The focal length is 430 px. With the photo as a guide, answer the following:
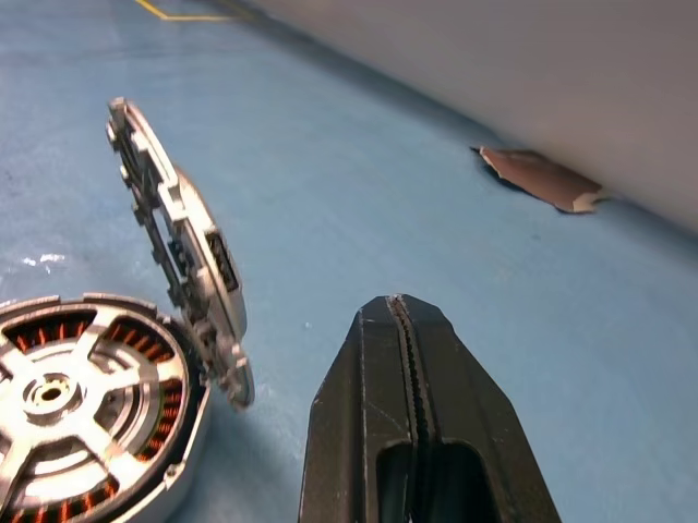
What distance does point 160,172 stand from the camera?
0.118m

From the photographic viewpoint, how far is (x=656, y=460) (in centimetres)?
23.8

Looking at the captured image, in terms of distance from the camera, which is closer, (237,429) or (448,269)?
(237,429)

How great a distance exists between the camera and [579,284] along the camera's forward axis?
35.0 centimetres

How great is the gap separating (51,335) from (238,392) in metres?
0.091

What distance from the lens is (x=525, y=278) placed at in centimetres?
34.2

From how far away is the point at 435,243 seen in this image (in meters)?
0.354

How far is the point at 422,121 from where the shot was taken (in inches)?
21.35

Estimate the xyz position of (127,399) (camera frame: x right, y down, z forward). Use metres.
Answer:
(-0.077, 0.049, 0.152)

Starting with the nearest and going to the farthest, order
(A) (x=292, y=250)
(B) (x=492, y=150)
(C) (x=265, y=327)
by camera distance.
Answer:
(C) (x=265, y=327)
(A) (x=292, y=250)
(B) (x=492, y=150)

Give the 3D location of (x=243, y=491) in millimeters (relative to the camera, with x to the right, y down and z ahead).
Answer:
(-39, 91, 169)

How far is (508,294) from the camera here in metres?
0.323

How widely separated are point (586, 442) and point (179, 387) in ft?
0.716

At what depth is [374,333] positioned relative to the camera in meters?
0.078

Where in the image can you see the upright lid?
(179, 256)

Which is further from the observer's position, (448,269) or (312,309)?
(448,269)

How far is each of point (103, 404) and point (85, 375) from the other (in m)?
0.013

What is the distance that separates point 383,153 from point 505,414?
1.367ft
